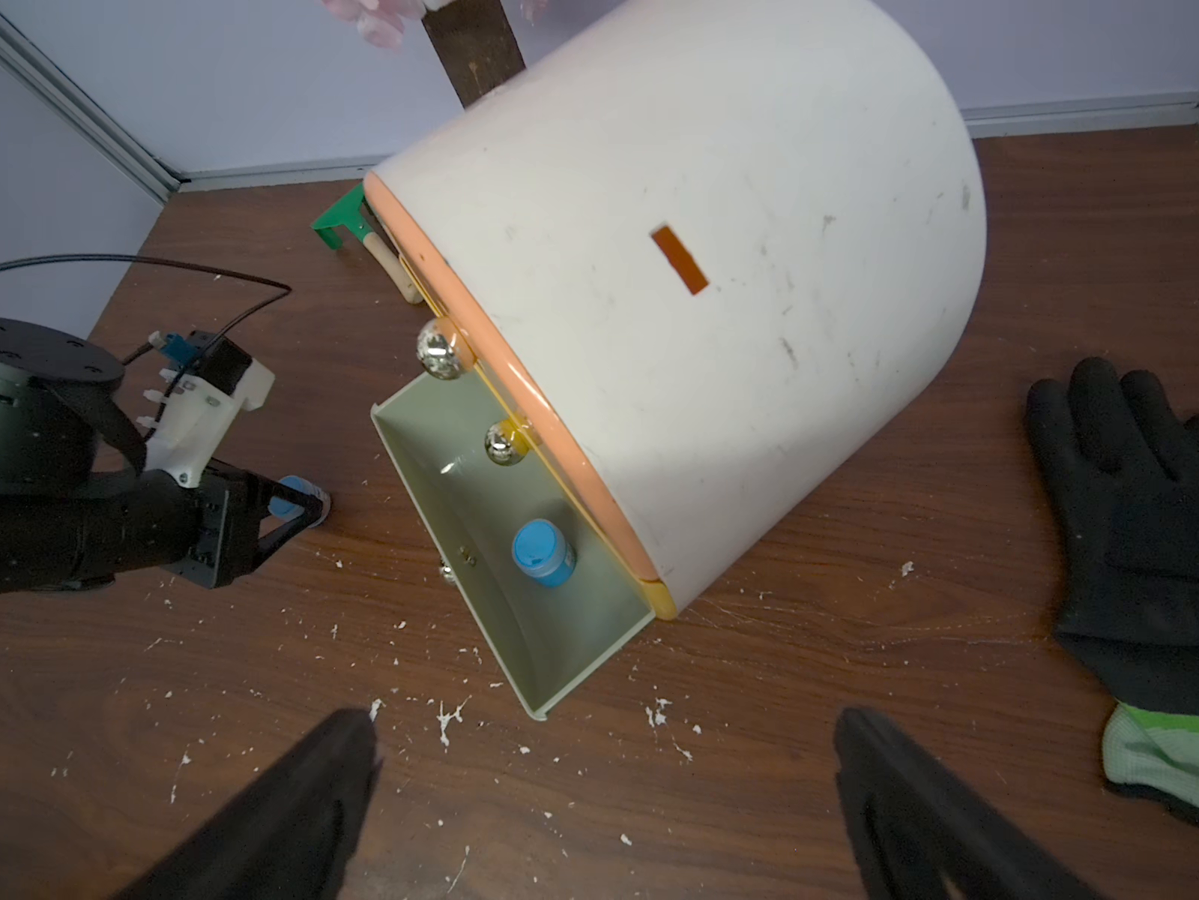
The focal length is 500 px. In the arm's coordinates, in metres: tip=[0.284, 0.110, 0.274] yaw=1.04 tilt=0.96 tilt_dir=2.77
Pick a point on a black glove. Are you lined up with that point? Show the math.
Black glove: pixel (1157, 560)
Spot straight below the gripper: (673, 735)
Offset right in the image ≈ 0.280 m
Offset up in the image ≈ 0.084 m
Image right, in the arm's axes = (cos(yaw), sin(yaw)) = (cos(1.04), sin(1.04)) = (0.506, 0.862)
Image up, in the arm's axes = (-sin(yaw), cos(yaw)) = (-0.862, 0.506)
Move = offset right × image right + offset up × image up = 0.280 × (0.506, 0.862) + 0.084 × (-0.862, 0.506) = (0.069, 0.284) m
Target = tip + move = (0.284, 0.110) + (0.069, 0.284) = (0.353, 0.394) m
Length of the move = √(0.069² + 0.284²) = 0.292 m
Lined up (within 0.02 m)? 0.292 ≥ 0.02, so no
